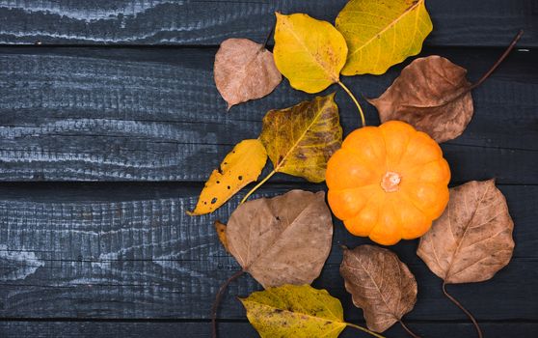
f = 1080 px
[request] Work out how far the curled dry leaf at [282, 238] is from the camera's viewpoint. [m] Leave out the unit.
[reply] 0.739
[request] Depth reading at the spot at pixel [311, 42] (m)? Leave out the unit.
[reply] 0.732
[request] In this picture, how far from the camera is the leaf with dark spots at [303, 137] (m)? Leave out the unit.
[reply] 0.740
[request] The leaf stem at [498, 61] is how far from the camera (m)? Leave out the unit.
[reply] 0.754
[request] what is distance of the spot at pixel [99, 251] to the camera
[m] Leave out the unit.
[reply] 0.759
